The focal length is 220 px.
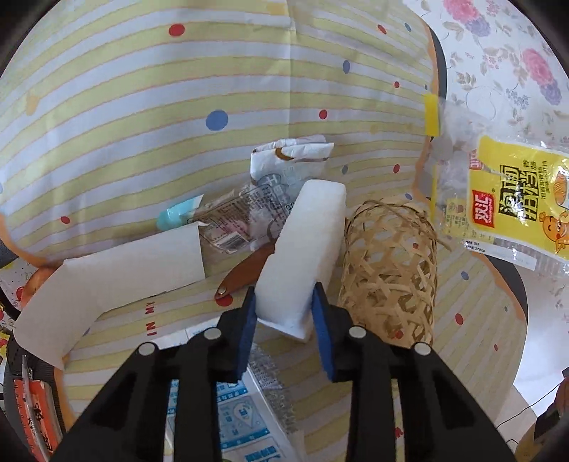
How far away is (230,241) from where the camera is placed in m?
0.190

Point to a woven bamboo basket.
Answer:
(388, 270)

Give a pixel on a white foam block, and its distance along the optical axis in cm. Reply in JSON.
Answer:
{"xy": [302, 256], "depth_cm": 11.9}

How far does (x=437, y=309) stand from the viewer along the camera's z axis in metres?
0.187

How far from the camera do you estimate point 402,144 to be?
0.268 m

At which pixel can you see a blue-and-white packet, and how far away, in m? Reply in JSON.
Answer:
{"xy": [242, 423], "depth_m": 0.084}

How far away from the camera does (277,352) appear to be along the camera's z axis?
0.492 feet

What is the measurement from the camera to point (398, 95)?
20.9 centimetres

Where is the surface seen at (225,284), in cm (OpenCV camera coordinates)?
(-5.4, 4.1, 19.4)

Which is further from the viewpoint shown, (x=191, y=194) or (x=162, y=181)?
(x=191, y=194)

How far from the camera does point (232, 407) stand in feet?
0.298

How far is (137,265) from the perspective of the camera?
13.9cm

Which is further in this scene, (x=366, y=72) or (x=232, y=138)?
(x=366, y=72)

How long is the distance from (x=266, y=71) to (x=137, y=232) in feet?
0.514

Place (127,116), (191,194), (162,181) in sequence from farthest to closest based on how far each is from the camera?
(191,194)
(162,181)
(127,116)

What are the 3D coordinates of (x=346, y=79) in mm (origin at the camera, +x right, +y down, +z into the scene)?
(59, -152, 161)

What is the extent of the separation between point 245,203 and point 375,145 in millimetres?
189

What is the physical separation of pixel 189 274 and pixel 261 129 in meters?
0.136

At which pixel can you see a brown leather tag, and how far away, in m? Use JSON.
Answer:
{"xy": [245, 274], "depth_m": 0.202}

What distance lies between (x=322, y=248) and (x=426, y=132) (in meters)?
0.320

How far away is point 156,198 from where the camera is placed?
13.7cm

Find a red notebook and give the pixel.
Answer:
(48, 408)

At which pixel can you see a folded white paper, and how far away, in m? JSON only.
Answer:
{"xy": [117, 270], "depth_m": 0.130}
